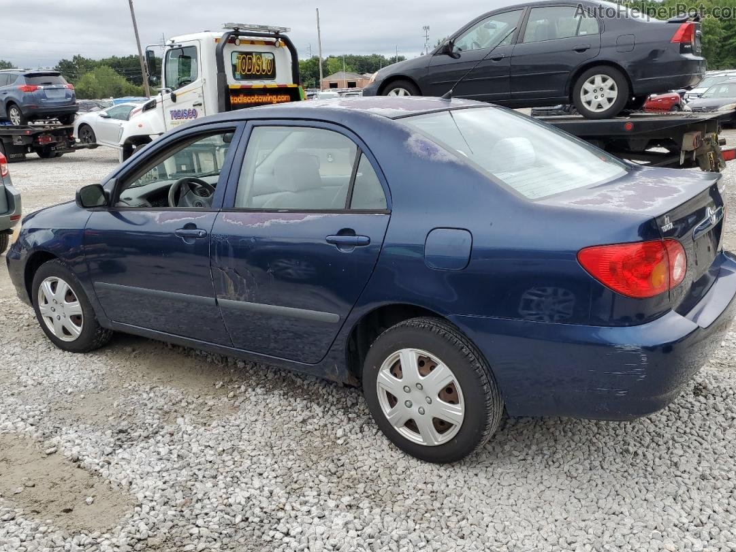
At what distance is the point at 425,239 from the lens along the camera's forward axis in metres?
2.82

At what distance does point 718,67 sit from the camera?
80630 mm

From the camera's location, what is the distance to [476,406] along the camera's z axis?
2792mm

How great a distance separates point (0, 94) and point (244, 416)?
19.0 metres

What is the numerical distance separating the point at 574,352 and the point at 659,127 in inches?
225

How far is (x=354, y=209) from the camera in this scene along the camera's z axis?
3.10 metres

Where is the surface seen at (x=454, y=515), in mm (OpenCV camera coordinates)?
(341, 946, 2702)

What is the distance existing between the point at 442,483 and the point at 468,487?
11cm

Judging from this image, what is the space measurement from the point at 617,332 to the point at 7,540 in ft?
8.03

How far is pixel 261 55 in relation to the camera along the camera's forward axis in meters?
12.5

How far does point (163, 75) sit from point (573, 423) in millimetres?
11460

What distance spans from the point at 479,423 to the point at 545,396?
11.7 inches

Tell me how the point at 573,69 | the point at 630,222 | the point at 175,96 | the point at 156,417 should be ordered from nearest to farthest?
the point at 630,222 → the point at 156,417 → the point at 573,69 → the point at 175,96

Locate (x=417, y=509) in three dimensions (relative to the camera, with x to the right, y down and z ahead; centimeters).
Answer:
(20, 94, 275)

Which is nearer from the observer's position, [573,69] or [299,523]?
[299,523]

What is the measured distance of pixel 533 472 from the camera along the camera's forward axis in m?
2.98

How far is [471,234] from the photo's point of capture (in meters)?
2.73

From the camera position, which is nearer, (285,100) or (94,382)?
(94,382)

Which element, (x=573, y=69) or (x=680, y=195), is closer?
(x=680, y=195)

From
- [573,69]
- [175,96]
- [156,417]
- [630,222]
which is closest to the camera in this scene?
[630,222]

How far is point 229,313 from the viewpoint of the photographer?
140 inches

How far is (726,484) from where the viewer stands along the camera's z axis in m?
2.81

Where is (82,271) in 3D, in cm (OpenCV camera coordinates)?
(-178, -3, 425)
